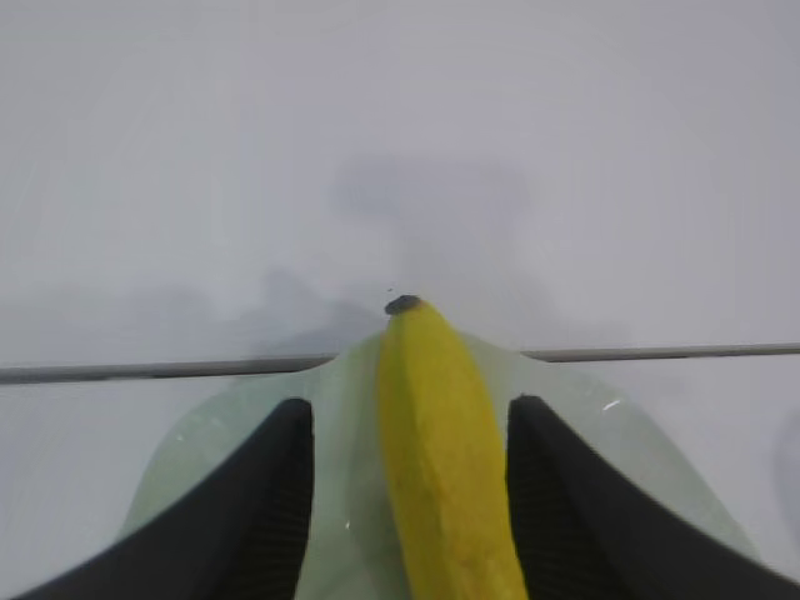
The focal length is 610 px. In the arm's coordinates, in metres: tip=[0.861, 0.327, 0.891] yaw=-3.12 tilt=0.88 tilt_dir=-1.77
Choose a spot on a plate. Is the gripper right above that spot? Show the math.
Plate: pixel (354, 561)
Going straight down, the gripper lands at: (328, 510)
Gap right in the picture: about 0.011 m
Gap up in the picture: about -0.015 m
Picture right, in the arm's axes = (cos(yaw), sin(yaw)) = (cos(-3.12), sin(-3.12)) = (-1.000, -0.022)
Picture up, in the arm's axes = (-sin(yaw), cos(yaw)) = (0.022, -1.000)
Move = gap right * picture right + gap up * picture up = 0.011 * (-1.000, -0.022) + (-0.015) * (0.022, -1.000) = (-0.011, 0.015) m
Target = tip + move = (0.861, 0.327) + (-0.011, 0.015) = (0.850, 0.342) m
Length of the move = sqrt((-0.011)^2 + 0.015^2) = 0.019 m
Lined up (within 0.02 m)? 0.019 < 0.02, so yes
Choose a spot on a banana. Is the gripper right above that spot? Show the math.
Banana: pixel (443, 449)
Going straight down, the gripper lands at: (328, 510)
Gap right in the picture: about 0.022 m
Gap up in the picture: about 0.010 m
Picture right, in the arm's axes = (cos(yaw), sin(yaw)) = (cos(-3.12), sin(-3.12)) = (-1.000, -0.022)
Picture up, in the arm's axes = (-sin(yaw), cos(yaw)) = (0.022, -1.000)
Move = gap right * picture right + gap up * picture up = 0.022 * (-1.000, -0.022) + 0.010 * (0.022, -1.000) = (-0.022, -0.010) m
Target = tip + move = (0.861, 0.327) + (-0.022, -0.010) = (0.839, 0.317) m
Length of the move = sqrt((-0.022)^2 + (-0.010)^2) = 0.024 m
Lined up (within 0.02 m)? 0.024 >= 0.02, so no
